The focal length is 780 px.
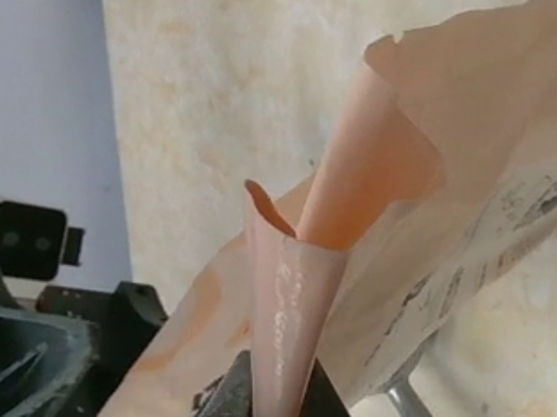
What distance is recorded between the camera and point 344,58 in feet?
1.596

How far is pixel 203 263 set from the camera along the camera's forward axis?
70.9 cm

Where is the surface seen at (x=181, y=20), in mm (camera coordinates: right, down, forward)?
(-80, -155, 660)

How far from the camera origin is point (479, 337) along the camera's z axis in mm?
427

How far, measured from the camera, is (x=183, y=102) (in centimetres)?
68.3

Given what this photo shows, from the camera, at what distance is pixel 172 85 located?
2.280 feet

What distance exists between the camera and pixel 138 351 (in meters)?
0.380

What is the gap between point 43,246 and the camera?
431mm

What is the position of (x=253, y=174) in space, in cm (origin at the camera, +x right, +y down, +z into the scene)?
(-1.9, -2.5, 60.4)

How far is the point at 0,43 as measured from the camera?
31.27 inches

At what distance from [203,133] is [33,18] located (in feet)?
0.876

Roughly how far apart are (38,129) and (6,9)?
122mm

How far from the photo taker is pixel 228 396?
0.114 m

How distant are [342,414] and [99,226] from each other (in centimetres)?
80.7

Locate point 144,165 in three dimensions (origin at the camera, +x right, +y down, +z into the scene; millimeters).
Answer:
(-132, -41, 778)
